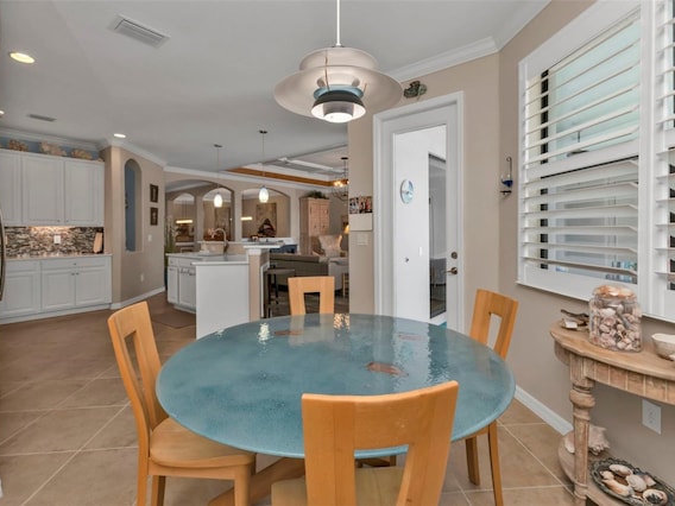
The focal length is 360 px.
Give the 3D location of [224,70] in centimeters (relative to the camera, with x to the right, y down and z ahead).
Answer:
(-102, -165, 329)

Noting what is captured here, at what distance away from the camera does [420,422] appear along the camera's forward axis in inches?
25.1

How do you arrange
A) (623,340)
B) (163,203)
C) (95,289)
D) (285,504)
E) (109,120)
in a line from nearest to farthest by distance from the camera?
(285,504) < (623,340) < (109,120) < (95,289) < (163,203)

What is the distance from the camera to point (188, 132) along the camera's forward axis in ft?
17.4

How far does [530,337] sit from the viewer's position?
7.88 feet

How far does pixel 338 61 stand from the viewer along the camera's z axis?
143 cm

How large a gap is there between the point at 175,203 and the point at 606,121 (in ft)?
47.7

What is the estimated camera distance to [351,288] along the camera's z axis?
3.71 meters

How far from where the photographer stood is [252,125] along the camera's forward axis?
16.0ft

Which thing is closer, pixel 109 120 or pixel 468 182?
pixel 468 182

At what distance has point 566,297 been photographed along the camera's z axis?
2.04 meters

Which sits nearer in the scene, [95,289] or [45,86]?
[45,86]

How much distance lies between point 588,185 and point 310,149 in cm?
482

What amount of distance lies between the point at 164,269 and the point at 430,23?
746 centimetres

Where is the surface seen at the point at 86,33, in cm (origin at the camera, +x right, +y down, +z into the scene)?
(-186, -162, 275)

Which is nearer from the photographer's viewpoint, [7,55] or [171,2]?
[171,2]

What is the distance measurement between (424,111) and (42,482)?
3507 mm

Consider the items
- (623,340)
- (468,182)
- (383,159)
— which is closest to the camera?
(623,340)

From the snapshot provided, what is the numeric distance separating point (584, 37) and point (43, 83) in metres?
4.66

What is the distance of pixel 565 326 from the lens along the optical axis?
5.56ft

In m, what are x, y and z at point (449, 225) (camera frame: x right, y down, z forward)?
(0.97, -0.24, 3.04)

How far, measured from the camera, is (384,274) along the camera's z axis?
3.42 meters

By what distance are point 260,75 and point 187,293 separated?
3609 millimetres
